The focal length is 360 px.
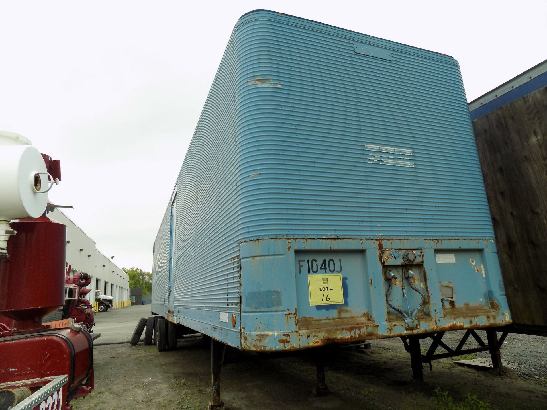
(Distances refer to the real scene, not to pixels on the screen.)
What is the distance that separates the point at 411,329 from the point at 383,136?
5.91 ft

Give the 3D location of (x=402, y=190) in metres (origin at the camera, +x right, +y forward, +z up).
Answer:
(1.24, 3.43, 0.14)

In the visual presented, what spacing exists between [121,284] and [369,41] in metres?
58.7

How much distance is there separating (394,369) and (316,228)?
4.29 meters

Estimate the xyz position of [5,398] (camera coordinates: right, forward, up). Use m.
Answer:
(-1.48, 1.98, -1.07)

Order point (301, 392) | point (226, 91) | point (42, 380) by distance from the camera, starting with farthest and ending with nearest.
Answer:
point (301, 392) > point (226, 91) > point (42, 380)

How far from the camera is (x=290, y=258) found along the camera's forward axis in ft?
9.15

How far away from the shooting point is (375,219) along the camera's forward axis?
3.21 m

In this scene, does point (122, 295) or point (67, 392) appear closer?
point (67, 392)

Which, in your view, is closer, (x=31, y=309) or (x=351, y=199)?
(x=31, y=309)

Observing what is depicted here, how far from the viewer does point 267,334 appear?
268cm

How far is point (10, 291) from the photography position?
7.70 feet

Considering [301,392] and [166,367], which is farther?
[166,367]

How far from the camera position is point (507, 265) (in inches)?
160

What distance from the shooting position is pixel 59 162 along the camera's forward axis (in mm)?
2816

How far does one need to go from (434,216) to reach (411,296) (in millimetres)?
822

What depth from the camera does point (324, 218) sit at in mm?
3014

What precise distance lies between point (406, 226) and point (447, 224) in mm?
487

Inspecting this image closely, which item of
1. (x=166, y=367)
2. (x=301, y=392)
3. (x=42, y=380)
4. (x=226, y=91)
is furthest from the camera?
(x=166, y=367)

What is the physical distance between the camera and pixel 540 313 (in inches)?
146

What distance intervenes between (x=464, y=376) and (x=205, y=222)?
14.8 ft

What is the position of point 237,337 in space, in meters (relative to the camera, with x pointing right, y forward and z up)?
(-0.29, 2.87, -1.06)

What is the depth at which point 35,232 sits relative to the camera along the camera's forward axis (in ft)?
8.13
